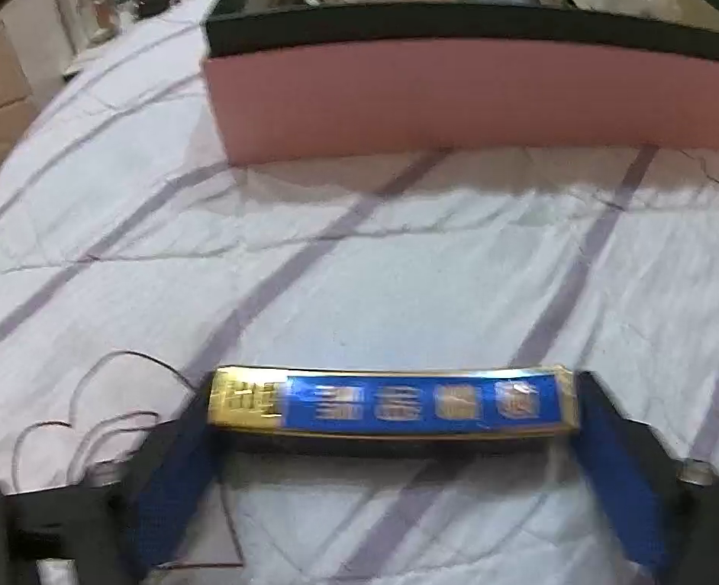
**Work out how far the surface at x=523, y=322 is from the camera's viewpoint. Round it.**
5 inches

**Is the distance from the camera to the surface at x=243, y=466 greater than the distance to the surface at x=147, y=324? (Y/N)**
N

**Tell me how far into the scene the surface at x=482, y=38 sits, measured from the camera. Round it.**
5 inches

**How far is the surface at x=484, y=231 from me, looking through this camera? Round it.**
6 inches

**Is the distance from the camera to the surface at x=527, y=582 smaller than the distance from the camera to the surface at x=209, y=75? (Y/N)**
Y

